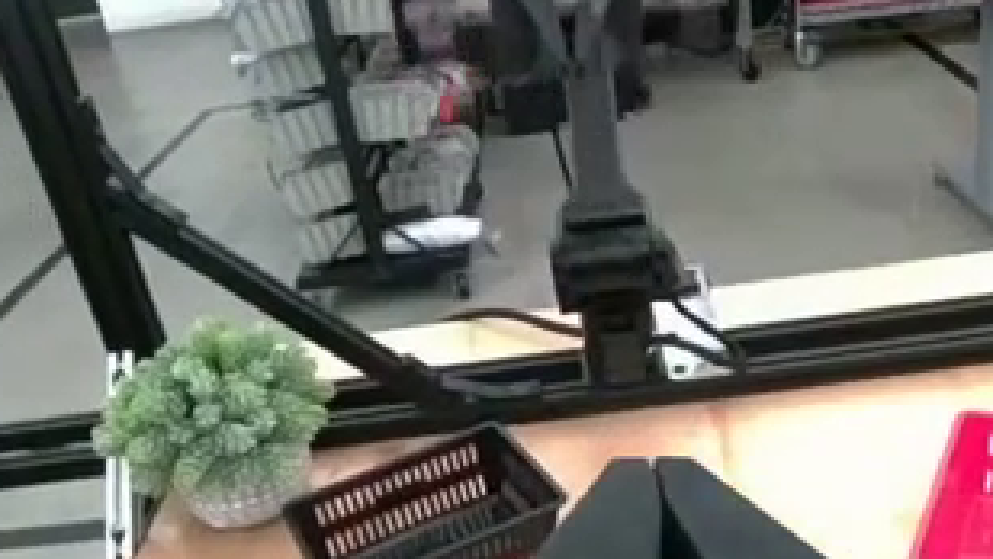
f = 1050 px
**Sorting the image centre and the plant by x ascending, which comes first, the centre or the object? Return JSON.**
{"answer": "the object"}

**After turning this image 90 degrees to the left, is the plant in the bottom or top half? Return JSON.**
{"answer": "bottom"}

